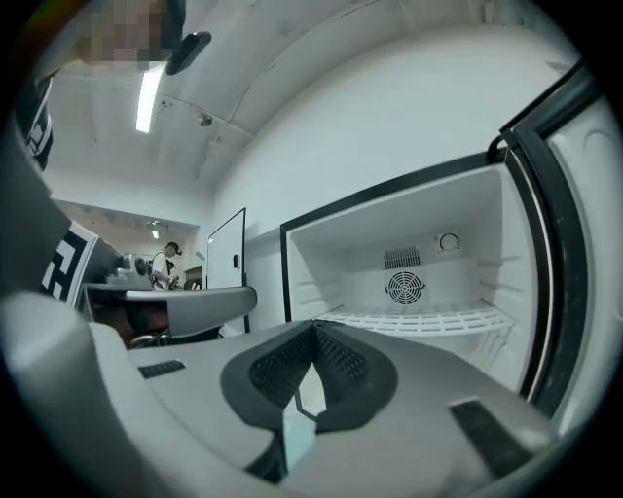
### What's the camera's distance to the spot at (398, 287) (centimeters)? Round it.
about 33 centimeters

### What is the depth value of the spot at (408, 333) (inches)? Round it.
about 7 inches

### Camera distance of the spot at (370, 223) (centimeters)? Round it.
about 25 centimeters

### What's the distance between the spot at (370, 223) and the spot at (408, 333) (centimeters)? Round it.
about 19 centimeters

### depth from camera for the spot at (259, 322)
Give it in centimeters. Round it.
about 122 centimeters

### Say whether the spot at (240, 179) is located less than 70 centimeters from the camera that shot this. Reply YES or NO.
NO

